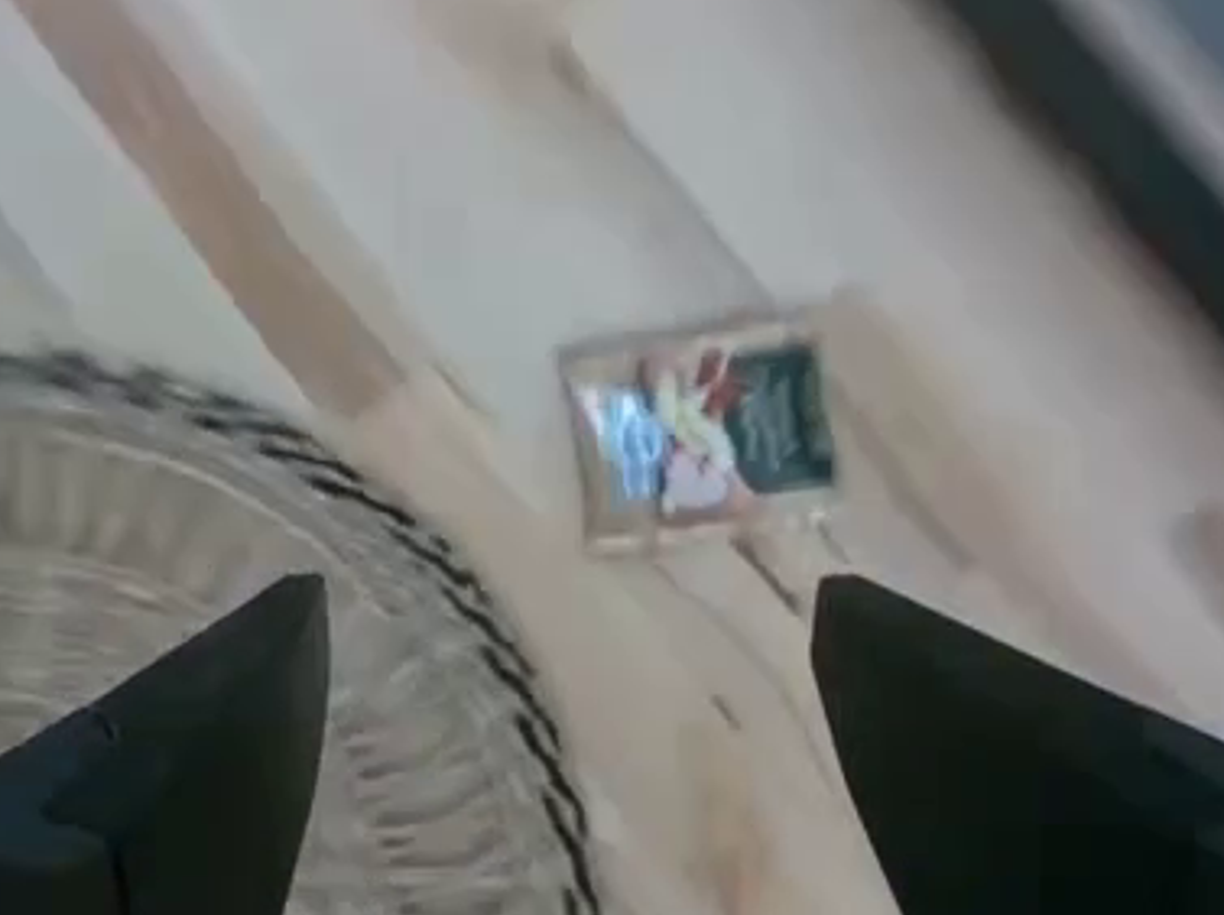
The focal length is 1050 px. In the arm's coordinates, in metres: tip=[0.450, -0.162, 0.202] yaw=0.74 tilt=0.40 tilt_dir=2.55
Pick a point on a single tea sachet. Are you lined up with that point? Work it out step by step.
Single tea sachet: at (702, 423)
Spot straight below the gripper: (576, 511)
Error right in the picture: about 0.038 m
Error up in the picture: about 0.027 m
Picture right, in the arm's axes = (cos(yaw), sin(yaw)) = (cos(0.74), sin(0.74)) = (0.738, 0.674)
Picture up, in the arm's axes = (-sin(yaw), cos(yaw)) = (-0.674, 0.738)
Move = error right * picture right + error up * picture up = 0.038 * (0.738, 0.674) + 0.027 * (-0.674, 0.738) = (0.010, 0.046) m
Target = tip + move = (0.450, -0.162) + (0.010, 0.046) = (0.460, -0.116) m
Distance to move = sqrt(0.010^2 + 0.046^2) = 0.047 m
Lined up (within 0.02 m)? 0.047 >= 0.02, so no
